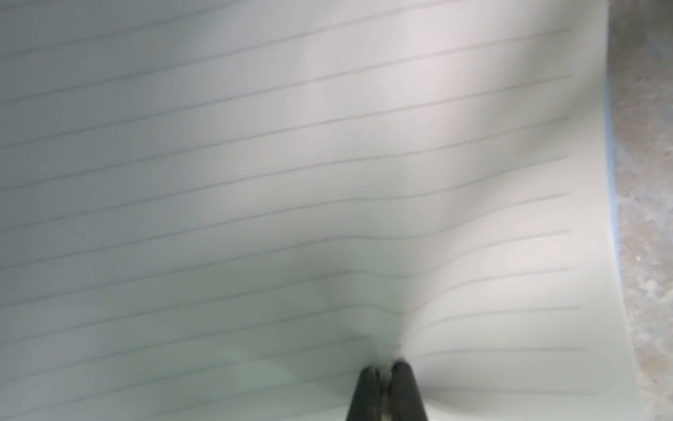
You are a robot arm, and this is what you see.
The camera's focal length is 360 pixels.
1. Point (111, 388) further away than point (624, 262)?
Yes.
2. Depth to the top page located at (268, 96), please. [millimetres]
About 78 mm.
3. Let me know the depth of point (291, 93). [millimetres]
Close to 77 mm.
4. I'd like the distance from the camera to point (222, 355). [millimetres]
Depth: 99 mm.
